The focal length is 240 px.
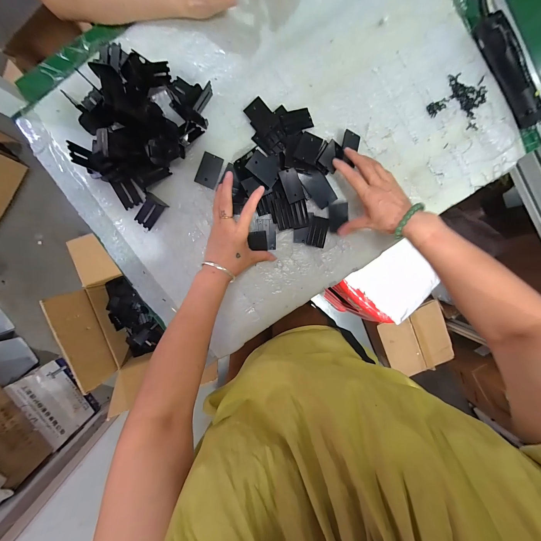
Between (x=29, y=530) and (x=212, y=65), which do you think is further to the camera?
(x=29, y=530)

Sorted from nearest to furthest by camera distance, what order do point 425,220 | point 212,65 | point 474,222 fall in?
point 425,220 < point 212,65 < point 474,222

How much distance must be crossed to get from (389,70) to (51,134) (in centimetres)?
59.7

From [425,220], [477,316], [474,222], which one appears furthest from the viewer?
[474,222]

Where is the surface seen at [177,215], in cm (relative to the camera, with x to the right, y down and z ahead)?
(-16.7, -9.8, 42.8)

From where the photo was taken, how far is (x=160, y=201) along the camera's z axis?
42.0 centimetres

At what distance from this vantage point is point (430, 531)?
11.6cm

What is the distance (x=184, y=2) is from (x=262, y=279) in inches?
17.82

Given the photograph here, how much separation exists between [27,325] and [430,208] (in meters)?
1.828

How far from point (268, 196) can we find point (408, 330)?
105.7 cm

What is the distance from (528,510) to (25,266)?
6.180ft

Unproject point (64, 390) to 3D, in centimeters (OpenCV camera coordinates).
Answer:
(-101.4, 59.0, 117.4)

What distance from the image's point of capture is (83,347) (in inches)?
29.00

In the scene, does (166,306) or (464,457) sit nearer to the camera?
(464,457)

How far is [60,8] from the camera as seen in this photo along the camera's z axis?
1.267ft

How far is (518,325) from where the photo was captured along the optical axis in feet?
0.871

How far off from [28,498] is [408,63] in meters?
1.519

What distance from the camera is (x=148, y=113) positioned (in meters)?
0.395

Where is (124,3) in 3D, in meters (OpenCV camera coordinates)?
(-0.233, -0.426, 0.380)

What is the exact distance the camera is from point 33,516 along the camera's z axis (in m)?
0.709

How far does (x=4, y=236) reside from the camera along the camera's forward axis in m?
1.162

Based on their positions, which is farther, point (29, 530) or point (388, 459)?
point (29, 530)

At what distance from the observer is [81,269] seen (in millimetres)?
810
